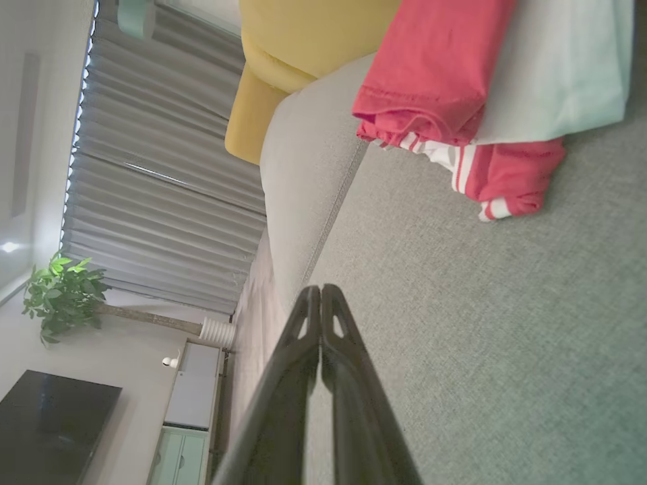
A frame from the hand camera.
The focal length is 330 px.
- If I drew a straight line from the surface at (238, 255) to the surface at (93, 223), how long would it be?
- 147.3 centimeters
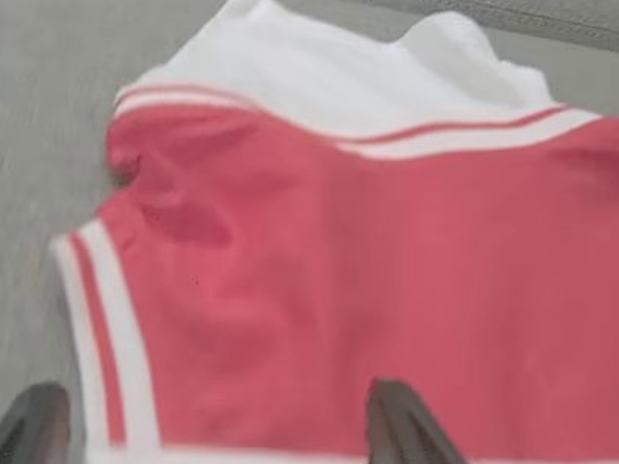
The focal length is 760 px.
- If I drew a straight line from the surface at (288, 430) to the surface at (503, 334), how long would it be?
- 6.6 centimeters
